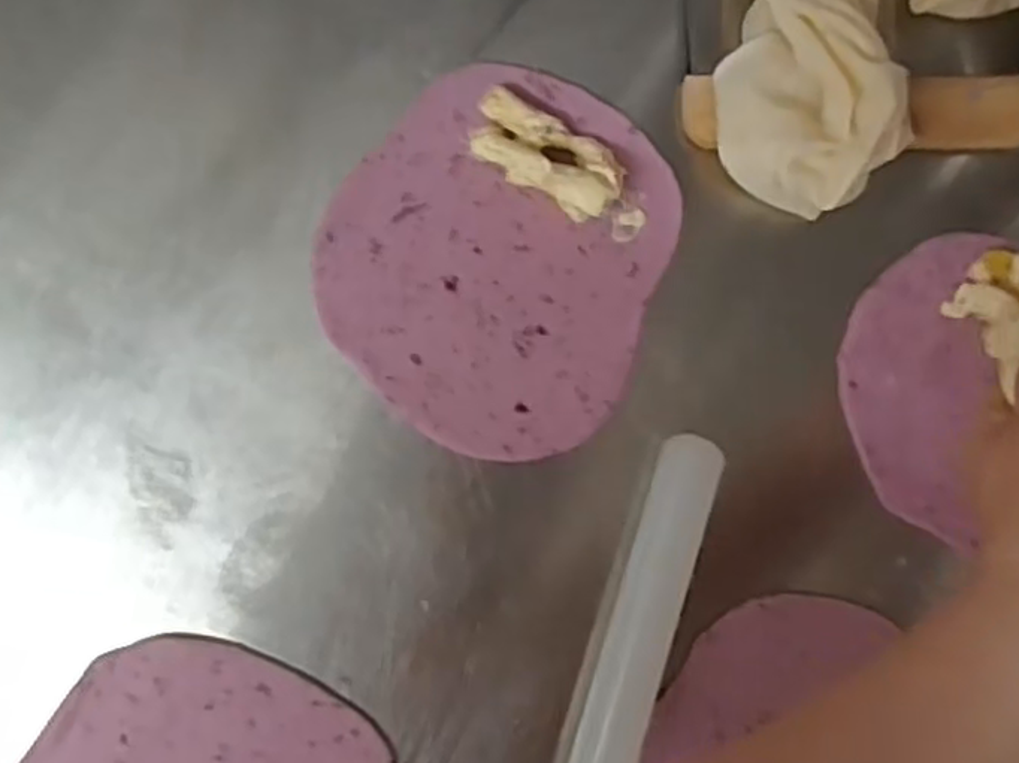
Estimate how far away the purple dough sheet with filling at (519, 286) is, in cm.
39.4
